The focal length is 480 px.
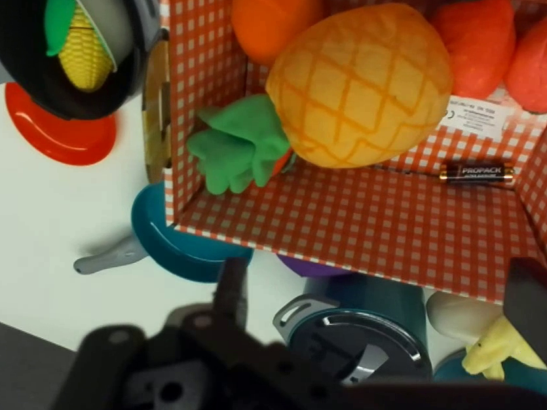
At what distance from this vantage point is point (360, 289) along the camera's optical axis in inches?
14.77

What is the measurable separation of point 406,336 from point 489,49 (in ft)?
0.671

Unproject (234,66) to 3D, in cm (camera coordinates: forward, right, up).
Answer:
(32.0, -2.6, 9.2)

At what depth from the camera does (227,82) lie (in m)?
0.320

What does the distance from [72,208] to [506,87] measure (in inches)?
15.43

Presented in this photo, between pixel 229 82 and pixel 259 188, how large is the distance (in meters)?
0.075

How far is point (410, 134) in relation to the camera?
0.250m

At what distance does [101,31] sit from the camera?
0.956 ft

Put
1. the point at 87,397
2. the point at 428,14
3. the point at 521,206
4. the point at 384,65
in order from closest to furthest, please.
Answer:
1. the point at 87,397
2. the point at 384,65
3. the point at 428,14
4. the point at 521,206

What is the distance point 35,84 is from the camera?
315 millimetres

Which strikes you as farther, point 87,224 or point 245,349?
point 87,224

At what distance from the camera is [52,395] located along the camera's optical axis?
1049 mm

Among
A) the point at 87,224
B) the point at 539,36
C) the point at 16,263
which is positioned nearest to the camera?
the point at 539,36

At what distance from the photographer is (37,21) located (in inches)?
12.72

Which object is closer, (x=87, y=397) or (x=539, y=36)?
(x=87, y=397)

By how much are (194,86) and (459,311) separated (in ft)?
0.854

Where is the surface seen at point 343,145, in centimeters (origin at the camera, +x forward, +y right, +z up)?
(25.0, 3.6, 3.1)

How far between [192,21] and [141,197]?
0.196 m

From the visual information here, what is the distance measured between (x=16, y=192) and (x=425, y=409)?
1.591ft

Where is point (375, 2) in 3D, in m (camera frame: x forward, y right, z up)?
(0.307, 0.065, 0.129)

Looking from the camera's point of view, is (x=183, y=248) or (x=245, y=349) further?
(x=183, y=248)

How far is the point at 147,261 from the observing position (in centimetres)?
48.8

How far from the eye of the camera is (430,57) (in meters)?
0.242
